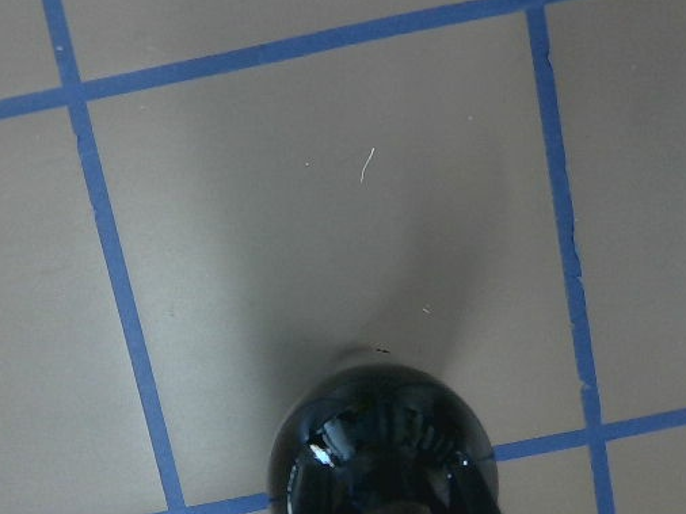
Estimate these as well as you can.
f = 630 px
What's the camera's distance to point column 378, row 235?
Close to 33.9 centimetres.
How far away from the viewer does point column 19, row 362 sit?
It's roughly 34.4 centimetres from the lens.
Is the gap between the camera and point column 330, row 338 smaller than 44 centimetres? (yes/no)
Yes
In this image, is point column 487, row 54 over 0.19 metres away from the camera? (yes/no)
Yes
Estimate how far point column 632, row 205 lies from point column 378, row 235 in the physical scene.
Somewhere around 13.7 centimetres.
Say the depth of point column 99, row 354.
Maybe 34.4 centimetres.
